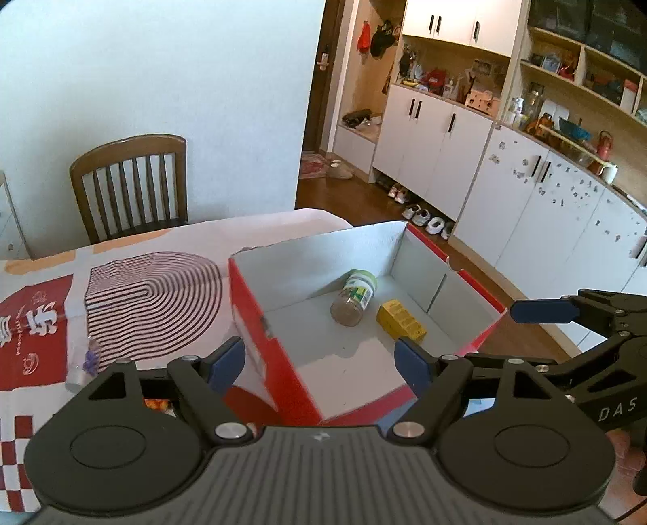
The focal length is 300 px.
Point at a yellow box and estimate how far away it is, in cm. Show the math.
Location: (394, 318)
Edges: (389, 334), (410, 314)
Size in pixels = √((410 - 389)² + (334 - 314)²) = 29 px
Actual size ≈ 4.2 cm
Depth = focal length · actual size / size in pixels = 300 · 4.2 / 29 = 43.4 cm
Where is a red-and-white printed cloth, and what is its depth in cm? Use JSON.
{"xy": [151, 296], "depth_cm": 39.6}
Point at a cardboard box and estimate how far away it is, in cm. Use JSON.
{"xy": [324, 372], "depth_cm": 36.0}
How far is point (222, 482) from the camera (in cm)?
4.2
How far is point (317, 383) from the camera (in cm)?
34.7
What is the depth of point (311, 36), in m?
0.962
